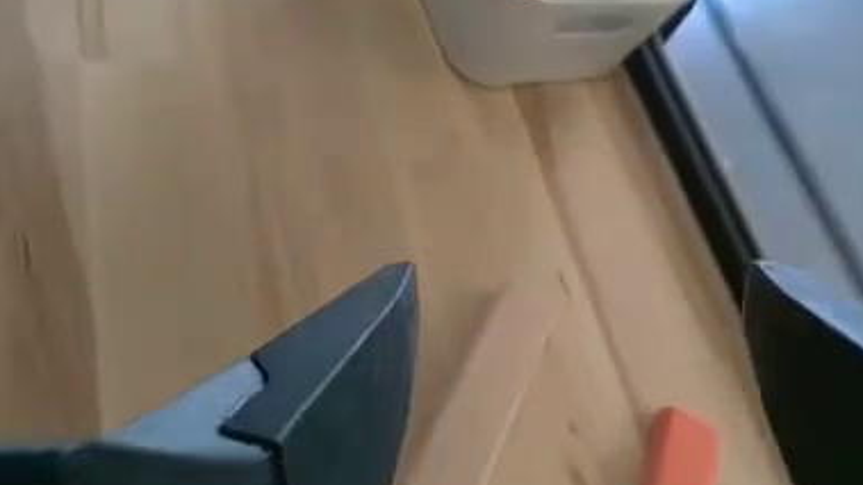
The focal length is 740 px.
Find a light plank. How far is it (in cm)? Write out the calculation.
Location: (472, 417)
Endpoints: (445, 405), (507, 434)
Size in the image = sqrt((507 - 445)^2 + (434 - 405)^2) = 68 px
Real size ≈ 2.9 cm
Distance from the camera = focal length * real size / size in the image = 740 * 2.9 / 68 = 31.6 cm
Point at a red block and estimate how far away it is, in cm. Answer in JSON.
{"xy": [681, 465], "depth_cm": 33.9}
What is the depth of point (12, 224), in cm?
28.6
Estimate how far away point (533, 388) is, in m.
0.346
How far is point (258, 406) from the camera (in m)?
0.064
